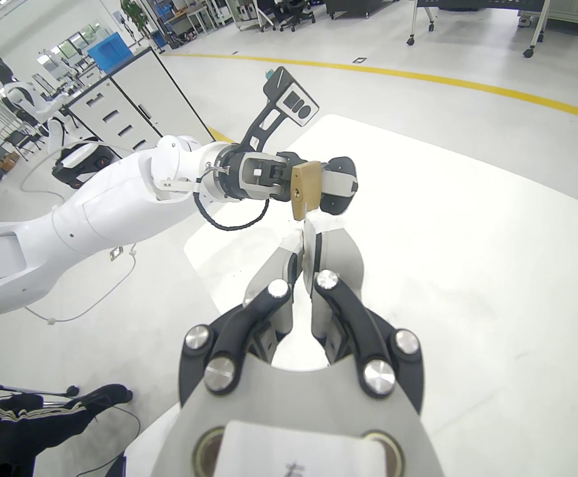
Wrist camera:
The distance from the camera to the white counter at x=451, y=226 is 0.4 m.
Pixel x=382, y=71 and the white counter at x=451, y=226 are 2.2 m apart.
In camera coordinates, pixel x=274, y=34 has a depth of 3.6 m.
From the lens, pixel x=382, y=71 is about 2.0 m away.
Pixel x=79, y=41 is at a depth of 3.7 m.
Out of pixel x=504, y=335 and pixel x=518, y=170, closest to the camera is pixel x=504, y=335.
